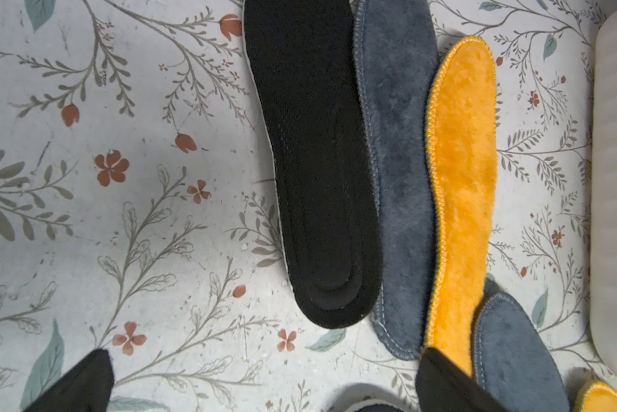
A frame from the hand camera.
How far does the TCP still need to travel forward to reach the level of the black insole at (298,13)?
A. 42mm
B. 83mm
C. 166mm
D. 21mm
C
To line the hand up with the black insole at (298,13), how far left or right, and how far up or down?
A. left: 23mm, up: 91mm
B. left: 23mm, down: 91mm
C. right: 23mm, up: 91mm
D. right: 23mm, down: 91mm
C
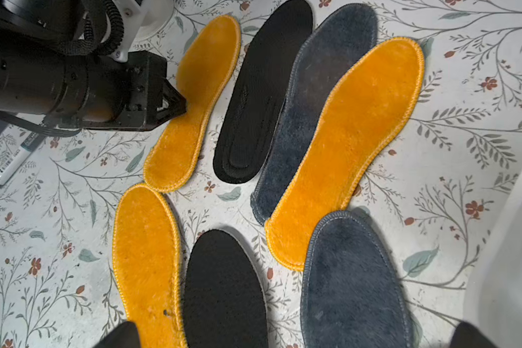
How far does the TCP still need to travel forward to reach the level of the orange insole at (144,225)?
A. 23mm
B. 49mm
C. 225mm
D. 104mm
C
